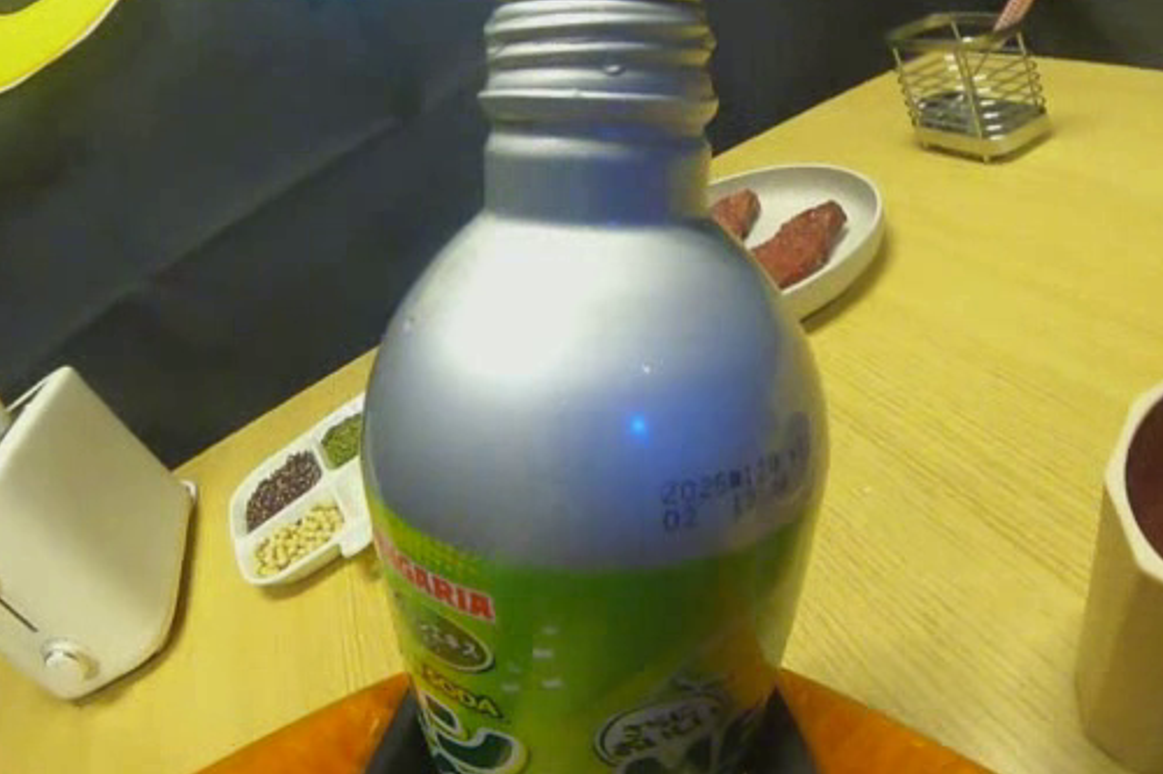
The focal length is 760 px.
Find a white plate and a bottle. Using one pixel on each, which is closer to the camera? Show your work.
White plate: at (792, 184), depth ≈ 51.7 cm
Bottle: at (596, 445), depth ≈ 7.8 cm
Depths: 7.8 < 51.7
Answer: bottle
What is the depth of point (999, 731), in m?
0.17
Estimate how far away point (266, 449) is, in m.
0.56
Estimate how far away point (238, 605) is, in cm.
39.4
